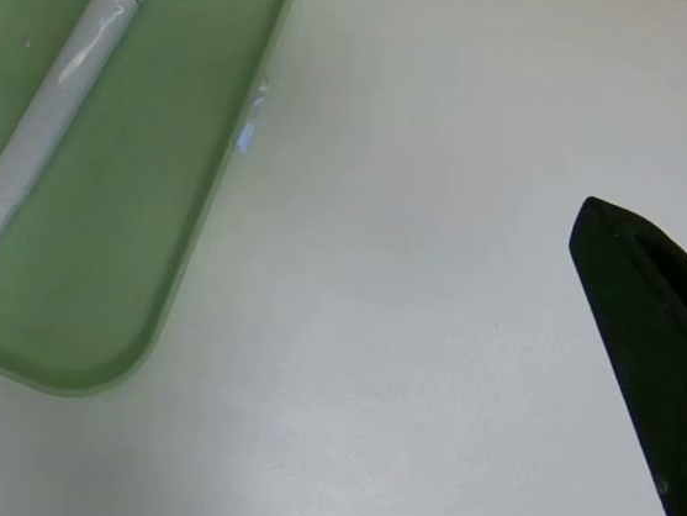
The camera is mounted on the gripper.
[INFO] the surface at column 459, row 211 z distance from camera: 32 cm
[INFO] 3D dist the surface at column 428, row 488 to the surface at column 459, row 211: 11 cm
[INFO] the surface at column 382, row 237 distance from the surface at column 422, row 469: 9 cm
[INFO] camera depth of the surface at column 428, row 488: 32 cm
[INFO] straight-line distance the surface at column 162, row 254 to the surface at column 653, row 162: 19 cm
